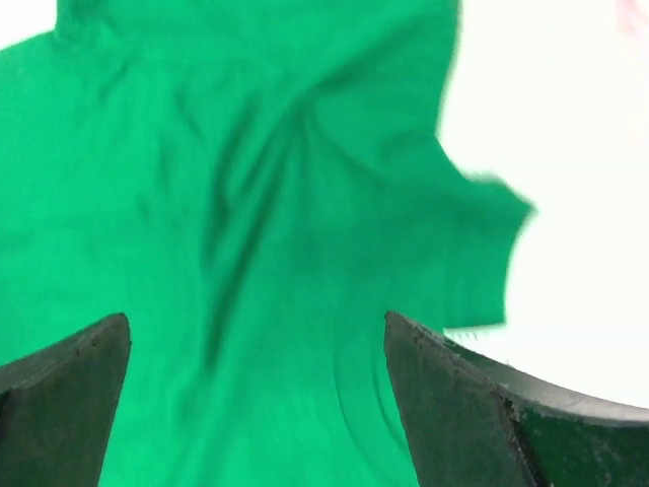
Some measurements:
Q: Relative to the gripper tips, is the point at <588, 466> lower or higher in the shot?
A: Lower.
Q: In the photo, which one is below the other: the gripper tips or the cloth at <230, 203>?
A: The gripper tips.
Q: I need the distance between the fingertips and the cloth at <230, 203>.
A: About 94 mm.
